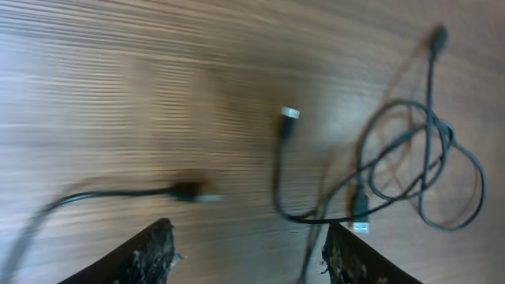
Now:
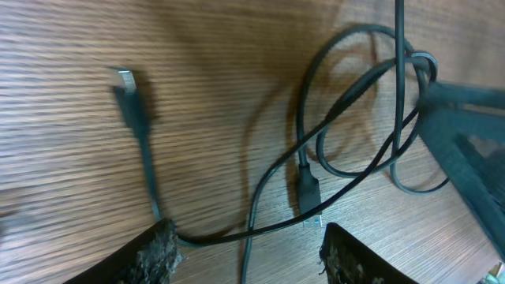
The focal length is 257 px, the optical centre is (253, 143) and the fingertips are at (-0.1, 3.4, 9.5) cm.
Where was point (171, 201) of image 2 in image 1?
[282, 194]
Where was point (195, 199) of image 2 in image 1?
[293, 195]
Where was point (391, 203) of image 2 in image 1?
[419, 233]
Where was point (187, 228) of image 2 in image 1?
[286, 213]
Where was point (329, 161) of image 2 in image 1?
[375, 185]
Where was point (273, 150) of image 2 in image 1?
[341, 173]
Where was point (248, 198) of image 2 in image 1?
[321, 202]
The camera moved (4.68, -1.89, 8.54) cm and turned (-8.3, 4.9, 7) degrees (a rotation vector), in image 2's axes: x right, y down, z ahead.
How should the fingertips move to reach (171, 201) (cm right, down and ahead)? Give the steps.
Match in image 1: (282, 194)
Lens distortion: small
With the camera's turn undone = (282, 194) rotated by (8.3, -4.9, -7) degrees = (263, 154)
Shift in x = 263 - 171 = 92 px
Pixels from centre = 263 - 253 = 10 px
Depth = (focal length * move right - pixels from centre * move ahead) / shift = (257 * 4.68 - 10 * 8.54) / 92 = (1202.76 - 85.4) / 92 = 1117.36 / 92 = 12.1 cm
Right of the camera = (x - centre x) * depth / focal length = (171 - 253) * 12.1 / 257 = -3.9 cm
Down from the camera = (y - centre y) * depth / focal length = (201 - 143) * 12.1 / 257 = 2.7 cm
From the fingertips = (right, down, depth) - fingertips = (-3.9, 2.7, 12.1) - (-0.1, 3.4, 9.5) = (-3.8, -0.7, 2.6) cm
Is that point where the fingertips would close? no
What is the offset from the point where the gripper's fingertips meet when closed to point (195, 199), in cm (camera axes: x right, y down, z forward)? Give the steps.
Match in image 1: (293, 195)
Lens distortion: small
With the camera's turn undone = (293, 195) rotated by (8.3, -4.9, -7) degrees = (274, 153)
Shift in x = 274 - 195 = 79 px
Pixels from centre = 274 - 253 = 21 px
Depth = (focal length * move right - pixels from centre * move ahead) / shift = (257 * 4.68 - 21 * 8.54) / 79 = (1202.76 - 179.34) / 79 = 1023.42 / 79 = 13.0 cm
Right of the camera = (x - centre x) * depth / focal length = (195 - 253) * 13.0 / 257 = -2.9 cm
Down from the camera = (y - centre y) * depth / focal length = (199 - 143) * 13.0 / 257 = 2.8 cm
From the fingertips = (right, down, depth) - fingertips = (-2.9, 2.8, 13.0) - (-0.1, 3.4, 9.5) = (-2.8, -0.6, 3.5) cm
Is that point where the fingertips would close? no
